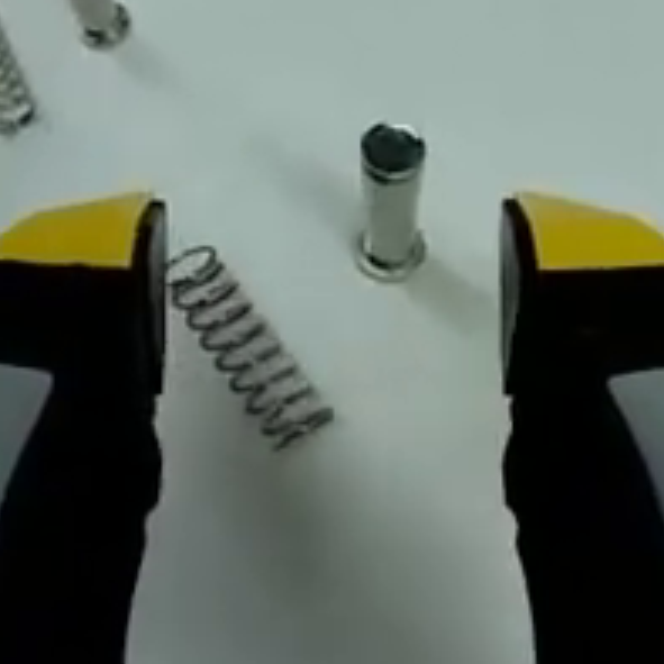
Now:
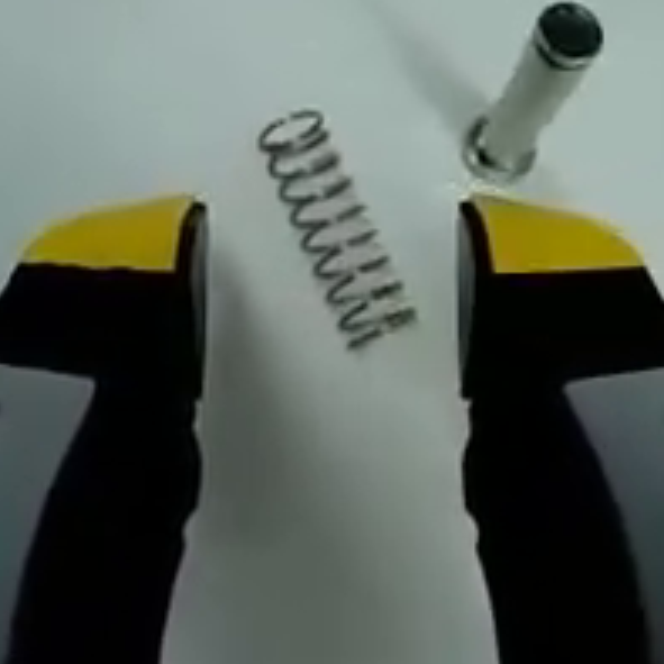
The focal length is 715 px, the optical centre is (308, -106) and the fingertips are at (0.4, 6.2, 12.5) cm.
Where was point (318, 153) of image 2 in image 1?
[217, 283]
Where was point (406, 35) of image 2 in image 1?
[286, 163]
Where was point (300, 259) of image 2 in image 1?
[216, 376]
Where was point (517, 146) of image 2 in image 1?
[400, 244]
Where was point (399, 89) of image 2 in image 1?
[286, 213]
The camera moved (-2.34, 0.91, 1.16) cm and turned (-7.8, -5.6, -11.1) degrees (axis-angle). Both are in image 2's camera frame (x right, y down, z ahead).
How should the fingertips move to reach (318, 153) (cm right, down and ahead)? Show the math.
Match in image 1: (217, 283)
Lens distortion: too large to triangulate
Depth ≈ 15.2 cm
Right of the camera ≈ 0.2 cm
Down from the camera ≈ 5.8 cm
From the fingertips = (right, down, depth) − fingertips = (0.2, 5.8, 15.2) − (0.4, 6.2, 12.5) = (-0.2, -0.4, 2.7) cm
Between the fingers? no
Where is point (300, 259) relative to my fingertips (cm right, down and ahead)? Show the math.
Match in image 1: (216, 376)
Lens distortion: too large to triangulate
Depth ≈ 13.6 cm
Right of the camera ≈ -0.2 cm
Down from the camera ≈ 7.7 cm
From the fingertips = (right, down, depth) − fingertips = (-0.2, 7.7, 13.6) − (0.4, 6.2, 12.5) = (-0.6, 1.5, 1.1) cm
Between the fingers? maybe
